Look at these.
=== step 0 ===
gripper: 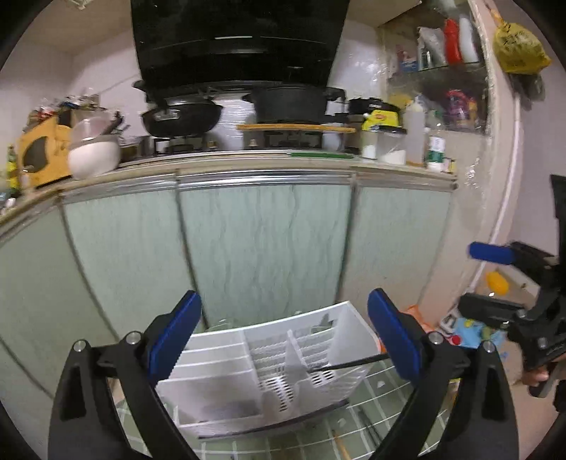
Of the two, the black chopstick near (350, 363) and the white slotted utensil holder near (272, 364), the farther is the white slotted utensil holder.
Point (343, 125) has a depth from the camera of 29.2 in.
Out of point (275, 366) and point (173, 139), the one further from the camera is point (173, 139).
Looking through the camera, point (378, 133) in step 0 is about 23.5 in away.
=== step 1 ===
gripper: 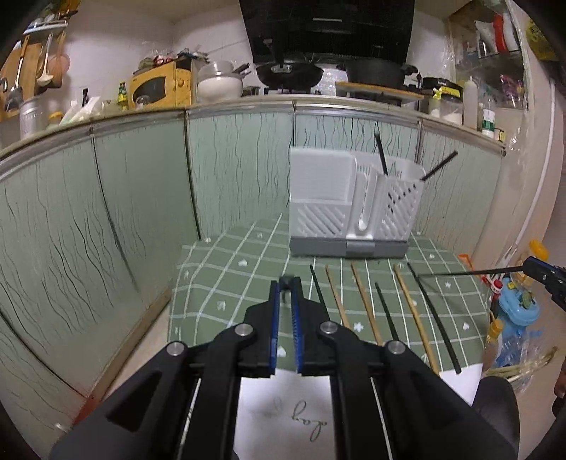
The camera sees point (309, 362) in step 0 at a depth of 11.4 in.
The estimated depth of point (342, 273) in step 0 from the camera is 25.6 in.
